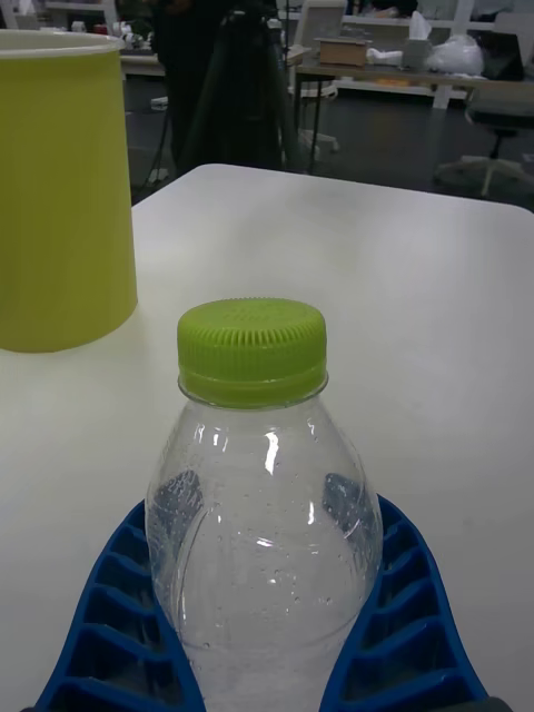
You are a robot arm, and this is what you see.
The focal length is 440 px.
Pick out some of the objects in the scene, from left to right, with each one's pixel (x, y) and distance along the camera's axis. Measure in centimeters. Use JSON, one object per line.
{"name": "yellow-green bucket", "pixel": [68, 272], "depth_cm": 35.9}
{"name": "black tripod", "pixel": [243, 104], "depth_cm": 124.5}
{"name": "wooden desk", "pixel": [309, 70], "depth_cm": 227.6}
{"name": "office chair", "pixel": [318, 18], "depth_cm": 283.8}
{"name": "tissue box", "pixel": [350, 51], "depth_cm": 231.4}
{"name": "tissue box", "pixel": [415, 52], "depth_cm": 229.0}
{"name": "white plastic bag", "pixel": [463, 55], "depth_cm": 216.2}
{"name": "black laptop", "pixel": [501, 51], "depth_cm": 217.1}
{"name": "office chair", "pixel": [505, 112], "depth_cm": 256.1}

